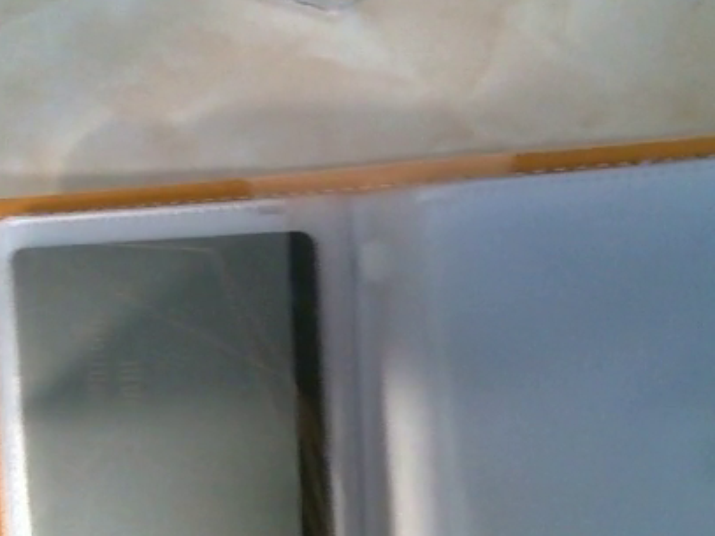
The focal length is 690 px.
Prompt: Give me the depth of the spot at (x=631, y=325).
[1] 104 mm
[2] 171 mm
[3] 63 mm
[4] 281 mm
Response: 1

Prompt: how far away is the spot at (x=469, y=104) from the camera in this shot
[1] 62 mm
[2] 214 mm
[3] 33 mm
[4] 115 mm
Response: 4

Prompt: How far into the scene is the spot at (x=322, y=39), counting from the camera?
[1] 244 mm
[2] 495 mm
[3] 120 mm
Response: 3

Prompt: Give the 3D distance separating the spot at (x=469, y=104) and the spot at (x=150, y=88).
[1] 86 mm
[2] 57 mm
[3] 38 mm
Response: 2

Prompt: Tell me if the spot at (x=150, y=88) is beyond 200 mm from the camera.
[1] Yes
[2] No
Response: 2

Prompt: What's the camera's distance to the spot at (x=327, y=13)?
[1] 178 mm
[2] 120 mm
[3] 81 mm
[4] 264 mm
Response: 2

Prompt: how about the spot at (x=204, y=338), is it farther than 40 mm from the camera
[1] Yes
[2] No
Response: 1

